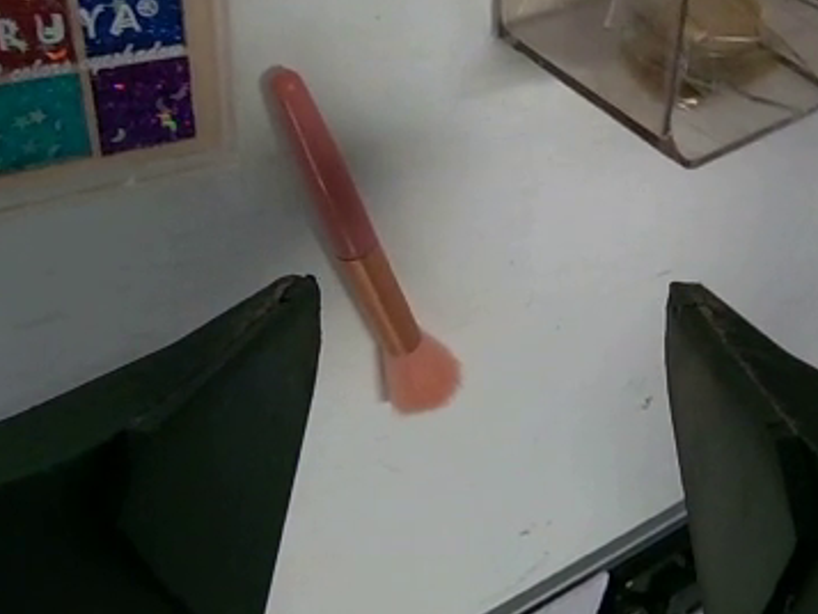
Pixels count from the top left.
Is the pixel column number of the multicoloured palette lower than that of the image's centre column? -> Yes
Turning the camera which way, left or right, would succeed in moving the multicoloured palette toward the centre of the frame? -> Left
